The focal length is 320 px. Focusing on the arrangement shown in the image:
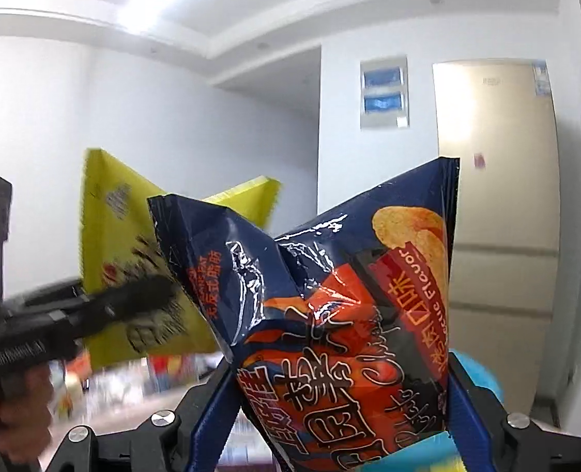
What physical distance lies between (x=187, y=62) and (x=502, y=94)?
2.494 m

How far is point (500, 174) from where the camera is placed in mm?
1013

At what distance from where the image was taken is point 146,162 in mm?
2408

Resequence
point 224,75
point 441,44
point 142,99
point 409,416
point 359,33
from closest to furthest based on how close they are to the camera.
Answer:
point 409,416 < point 441,44 < point 359,33 < point 142,99 < point 224,75

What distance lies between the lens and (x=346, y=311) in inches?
3.44

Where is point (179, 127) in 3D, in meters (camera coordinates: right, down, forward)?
(-1.011, -0.975, 2.609)

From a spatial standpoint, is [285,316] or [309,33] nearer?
[285,316]

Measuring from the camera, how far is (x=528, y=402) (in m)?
0.908

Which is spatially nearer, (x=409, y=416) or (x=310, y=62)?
(x=409, y=416)

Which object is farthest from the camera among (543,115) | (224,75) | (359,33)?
(224,75)

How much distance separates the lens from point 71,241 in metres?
1.944

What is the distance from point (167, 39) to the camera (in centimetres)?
203.1

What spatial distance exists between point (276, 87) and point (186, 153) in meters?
1.142

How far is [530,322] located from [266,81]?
2917mm

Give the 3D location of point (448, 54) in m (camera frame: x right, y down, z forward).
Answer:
(0.894, -1.140, 1.528)

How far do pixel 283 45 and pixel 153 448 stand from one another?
8.791ft

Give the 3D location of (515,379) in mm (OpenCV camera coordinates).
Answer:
(908, 575, 957)

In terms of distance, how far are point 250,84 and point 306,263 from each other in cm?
321.8

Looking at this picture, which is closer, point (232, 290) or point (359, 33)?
point (232, 290)

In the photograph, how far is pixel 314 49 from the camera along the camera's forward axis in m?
2.175

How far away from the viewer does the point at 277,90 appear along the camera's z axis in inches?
123.64

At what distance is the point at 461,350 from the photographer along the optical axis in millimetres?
1117

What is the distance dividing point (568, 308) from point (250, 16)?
291.1 cm
